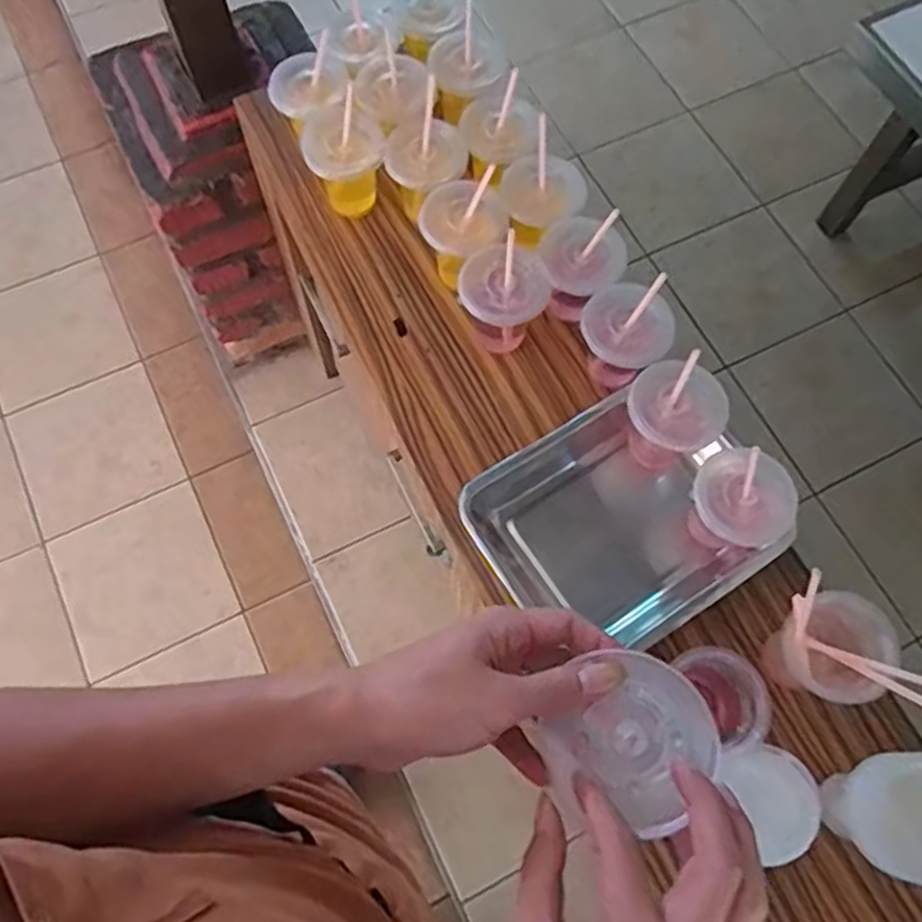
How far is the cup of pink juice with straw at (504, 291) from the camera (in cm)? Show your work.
Opposite edges: (465, 261), (523, 340)
Physical size ≈ 10.2 cm
Size in pixels = √((523 − 465)² + (340 − 261)²) = 98 px
Focal length ≈ 760 px
Distance = focal length × physical size ÷ size in pixels = 760 × 10.2 ÷ 98 = 79.1 cm
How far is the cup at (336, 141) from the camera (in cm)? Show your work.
Opposite edges: (314, 111), (373, 207)
Physical size ≈ 12.7 cm
Size in pixels = √((373 − 314)² + (207 − 111)²) = 113 px
Distance = focal length × physical size ÷ size in pixels = 760 × 12.7 ÷ 113 = 85.4 cm
